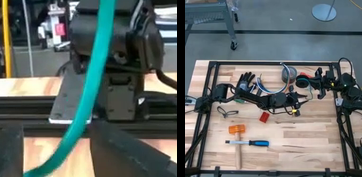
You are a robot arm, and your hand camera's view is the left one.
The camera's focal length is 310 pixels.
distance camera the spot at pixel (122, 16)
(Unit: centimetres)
31.4
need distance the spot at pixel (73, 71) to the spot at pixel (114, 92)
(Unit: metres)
0.146
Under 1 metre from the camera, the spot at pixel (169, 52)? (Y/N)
N
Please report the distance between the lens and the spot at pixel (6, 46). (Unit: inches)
28.9
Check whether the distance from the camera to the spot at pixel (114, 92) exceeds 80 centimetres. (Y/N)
N
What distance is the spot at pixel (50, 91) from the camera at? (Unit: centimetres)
46.4
